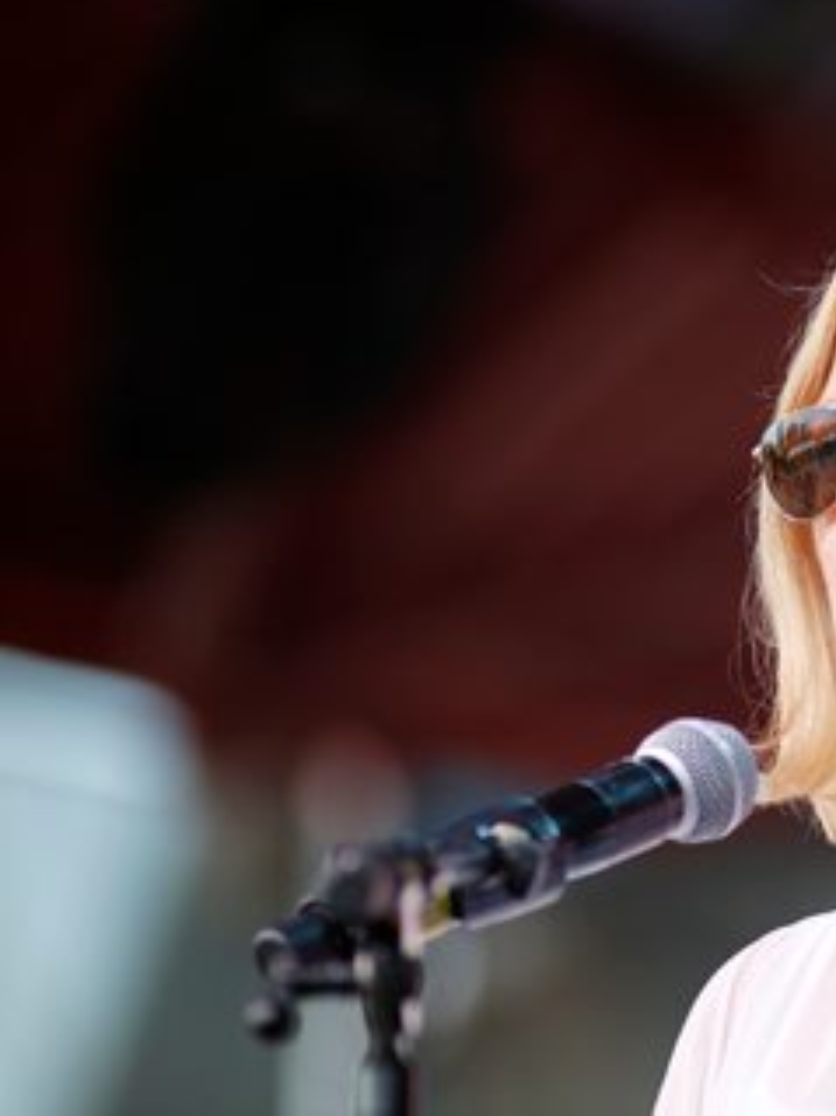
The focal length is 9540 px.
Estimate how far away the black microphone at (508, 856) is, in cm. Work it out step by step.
Edges: (254, 957), (755, 749)
Actual size parallel to the image plane ≈ 21.1 cm
Size in the image = √((755 − 254)² + (957 − 749)²) = 542 px
Distance from the camera = focal length × actual size / size in the image = 9540 × 21.1 / 542 = 371.4 cm
